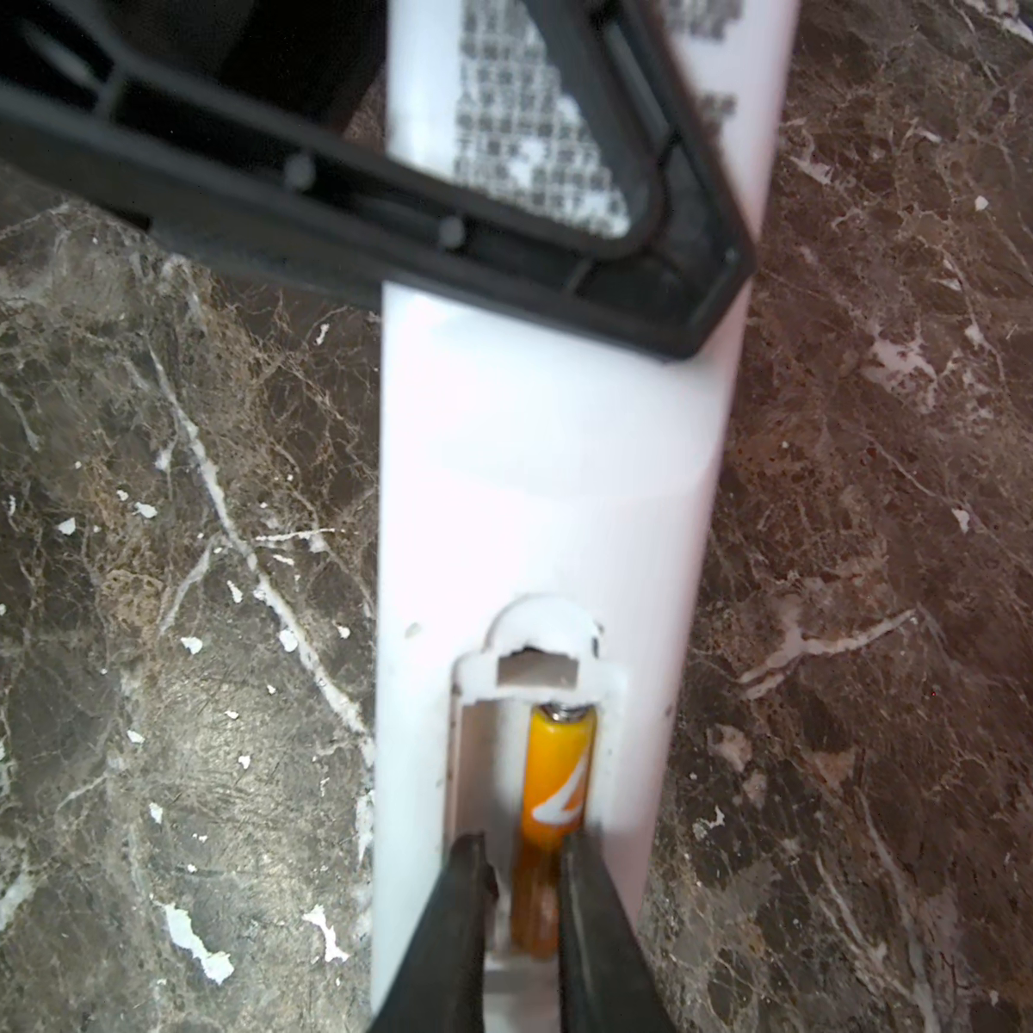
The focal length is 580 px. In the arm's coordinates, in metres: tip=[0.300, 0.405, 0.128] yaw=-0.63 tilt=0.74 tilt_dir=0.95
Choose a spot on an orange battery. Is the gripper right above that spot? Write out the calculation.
Orange battery: at (561, 726)
Where the gripper would land: (511, 867)
Offset right in the image ≈ 0.007 m
Offset up in the image ≈ 0.020 m
Image right, in the arm's axes = (cos(yaw), sin(yaw)) = (cos(-0.63), sin(-0.63)) = (0.808, -0.589)
Image up, in the arm's axes = (-sin(yaw), cos(yaw)) = (0.589, 0.808)
Move = offset right · image right + offset up · image up = 0.007 · (0.808, -0.589) + 0.020 · (0.589, 0.808) = (0.017, 0.012) m
Target = tip + move = (0.300, 0.405) + (0.017, 0.012) = (0.317, 0.417) m
Length of the move = √(0.017² + 0.012²) = 0.021 m
Lined up (within 0.02 m)? 0.021 ≥ 0.02, so no
